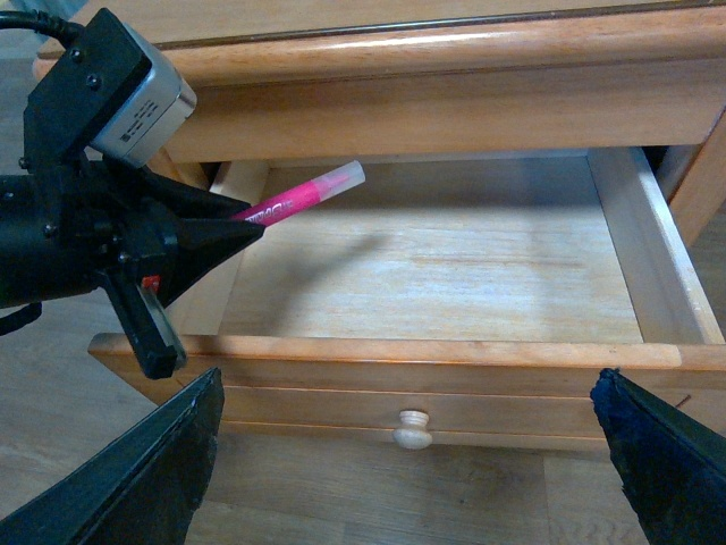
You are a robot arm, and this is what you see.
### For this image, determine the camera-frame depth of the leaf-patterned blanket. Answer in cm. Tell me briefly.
I can't find the leaf-patterned blanket in this picture.

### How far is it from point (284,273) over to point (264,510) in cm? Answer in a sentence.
The actual distance between point (284,273) and point (264,510) is close to 34.4 cm.

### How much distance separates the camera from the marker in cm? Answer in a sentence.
Seen from the camera, the marker lies at a depth of 29.5 cm.

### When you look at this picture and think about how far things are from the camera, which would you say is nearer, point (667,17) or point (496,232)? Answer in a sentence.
Comparing how far point (667,17) and point (496,232) are from the camera, the nearer is point (667,17).

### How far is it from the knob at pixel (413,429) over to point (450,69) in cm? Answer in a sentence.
The distance of the knob at pixel (413,429) from point (450,69) is about 21.3 cm.

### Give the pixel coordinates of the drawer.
(454,278)

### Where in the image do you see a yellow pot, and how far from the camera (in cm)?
This image doesn't seem to have a yellow pot in it.

